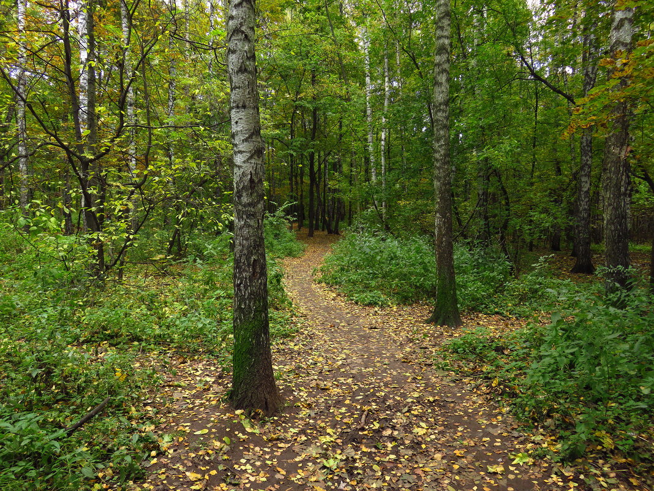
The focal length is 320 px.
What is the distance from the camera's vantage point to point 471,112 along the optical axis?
11266 mm

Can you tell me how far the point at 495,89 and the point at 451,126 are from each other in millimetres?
1843

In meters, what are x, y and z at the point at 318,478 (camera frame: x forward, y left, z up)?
(3.38, 0.09, -2.44)

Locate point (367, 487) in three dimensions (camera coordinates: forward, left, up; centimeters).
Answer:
(331, -42, -248)

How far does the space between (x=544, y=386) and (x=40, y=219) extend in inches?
276

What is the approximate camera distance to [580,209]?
45.0 feet

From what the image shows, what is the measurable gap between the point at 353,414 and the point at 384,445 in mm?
657

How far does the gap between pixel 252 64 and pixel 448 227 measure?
5.43m

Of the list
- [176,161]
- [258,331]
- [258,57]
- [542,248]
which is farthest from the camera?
[542,248]

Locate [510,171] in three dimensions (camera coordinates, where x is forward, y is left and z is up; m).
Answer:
(12.02, -6.85, 2.74)

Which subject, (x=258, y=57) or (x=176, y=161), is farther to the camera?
(x=258, y=57)

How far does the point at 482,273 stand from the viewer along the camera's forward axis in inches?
394

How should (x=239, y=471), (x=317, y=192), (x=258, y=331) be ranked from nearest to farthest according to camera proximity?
1. (x=239, y=471)
2. (x=258, y=331)
3. (x=317, y=192)

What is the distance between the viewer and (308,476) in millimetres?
3400

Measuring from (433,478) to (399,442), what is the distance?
0.59 metres

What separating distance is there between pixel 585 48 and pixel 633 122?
2657mm

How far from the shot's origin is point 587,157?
13.5m

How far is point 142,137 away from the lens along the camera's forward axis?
25.1ft

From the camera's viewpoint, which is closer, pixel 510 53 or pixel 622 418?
pixel 622 418

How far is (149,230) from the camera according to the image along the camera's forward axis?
12734 mm

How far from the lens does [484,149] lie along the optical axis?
1050cm

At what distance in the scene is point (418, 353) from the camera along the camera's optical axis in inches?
252

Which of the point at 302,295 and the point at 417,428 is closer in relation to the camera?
the point at 417,428
